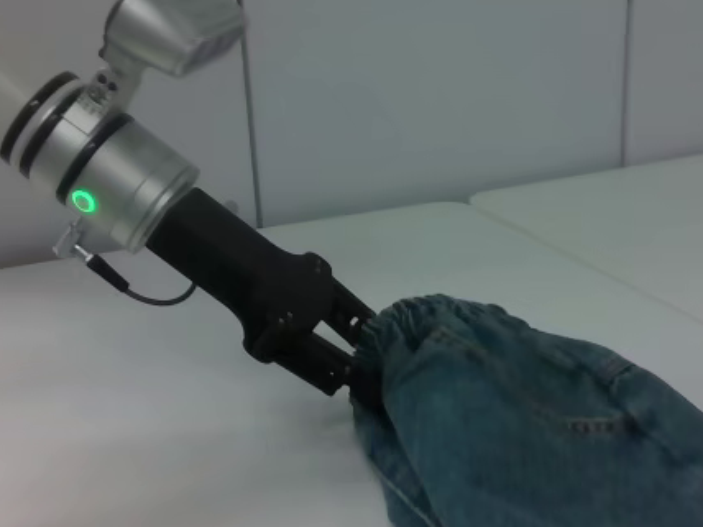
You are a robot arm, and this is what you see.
(1) Could you estimate how far the spot at (427, 406) is from the camera?
Solution: ~49.4 centimetres
(2) Distance of the spot at (322, 102) from the lens?
Solution: ~89.2 centimetres
(3) The spot at (114, 472) is how far from the spot at (593, 192)?
Solution: ~58.8 centimetres
(4) Check whether the distance from the camera to the spot at (547, 137) exceeds 220 centimetres. Reply YES or NO.
Solution: NO
(5) How far from the spot at (322, 102) is the spot at (419, 247)?
Solution: ~16.7 centimetres
(6) If I'm looking through this camera, how far away is the spot at (593, 192)?
Solution: ~95.3 centimetres
(7) Give me the direct distance from the spot at (547, 137) to the spot at (427, 406).
Solution: ~55.7 centimetres
